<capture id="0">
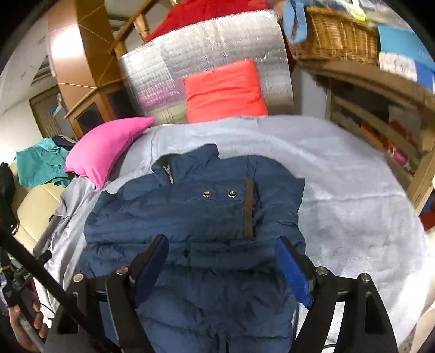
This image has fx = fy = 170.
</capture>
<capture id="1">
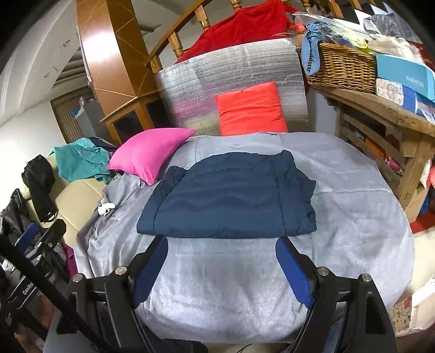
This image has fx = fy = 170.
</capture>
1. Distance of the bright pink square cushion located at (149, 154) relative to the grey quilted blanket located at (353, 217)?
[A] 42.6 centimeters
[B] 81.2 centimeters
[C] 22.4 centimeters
[B]
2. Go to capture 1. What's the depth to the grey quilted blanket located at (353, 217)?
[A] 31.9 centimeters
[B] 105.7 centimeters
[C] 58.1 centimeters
[A]
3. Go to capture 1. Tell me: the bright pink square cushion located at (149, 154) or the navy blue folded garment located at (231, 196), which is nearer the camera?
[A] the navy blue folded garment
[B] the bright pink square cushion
[A]
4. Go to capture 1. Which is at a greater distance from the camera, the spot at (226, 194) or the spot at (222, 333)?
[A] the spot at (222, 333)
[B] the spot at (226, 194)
[B]
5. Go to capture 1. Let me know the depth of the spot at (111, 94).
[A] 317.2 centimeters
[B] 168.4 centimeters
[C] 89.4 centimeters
[C]
